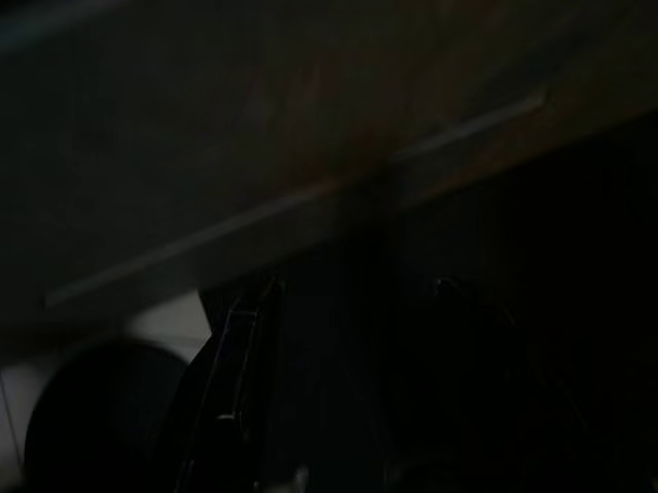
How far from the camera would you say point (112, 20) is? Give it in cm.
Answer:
roughly 14.9 cm
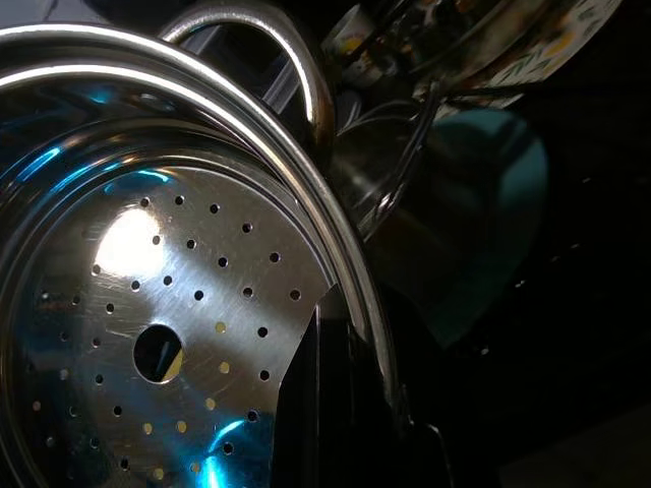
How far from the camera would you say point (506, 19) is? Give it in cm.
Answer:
roughly 33.7 cm
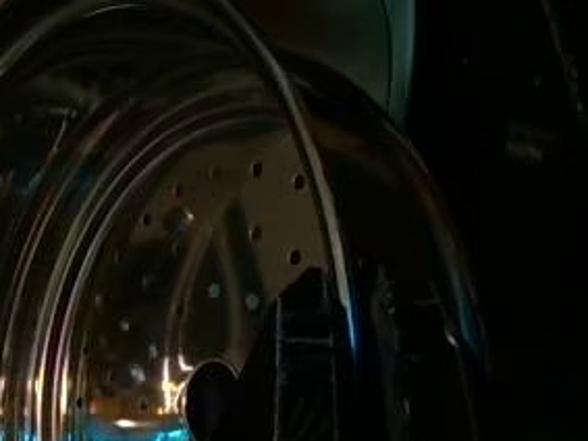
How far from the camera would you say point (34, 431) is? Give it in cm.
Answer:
roughly 21.0 cm
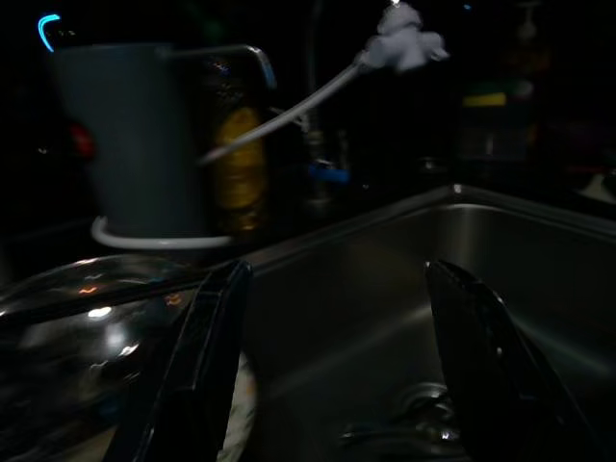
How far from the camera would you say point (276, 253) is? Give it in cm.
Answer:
roughly 51.8 cm
